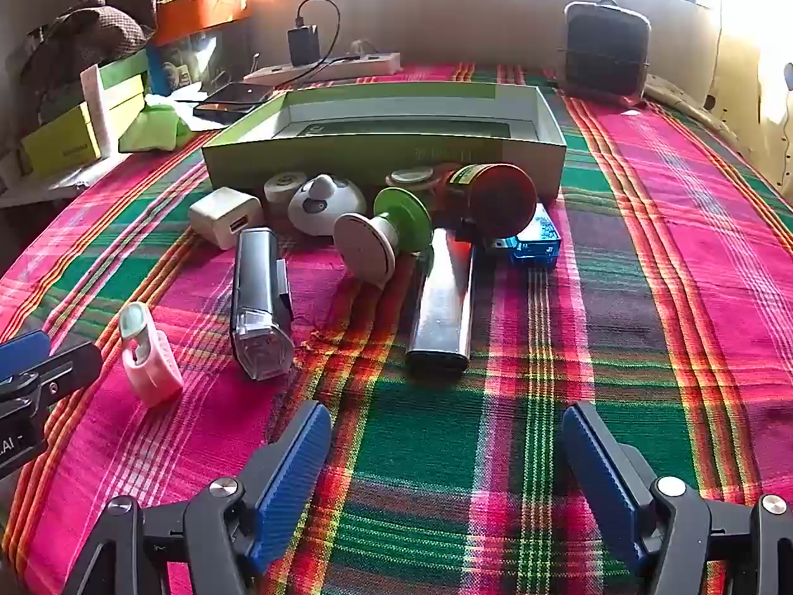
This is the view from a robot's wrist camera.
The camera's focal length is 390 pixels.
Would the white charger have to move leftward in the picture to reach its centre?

No

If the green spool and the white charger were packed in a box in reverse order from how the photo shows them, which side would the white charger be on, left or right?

Right

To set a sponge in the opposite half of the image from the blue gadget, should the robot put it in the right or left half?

Left

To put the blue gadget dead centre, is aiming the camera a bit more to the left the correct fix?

No

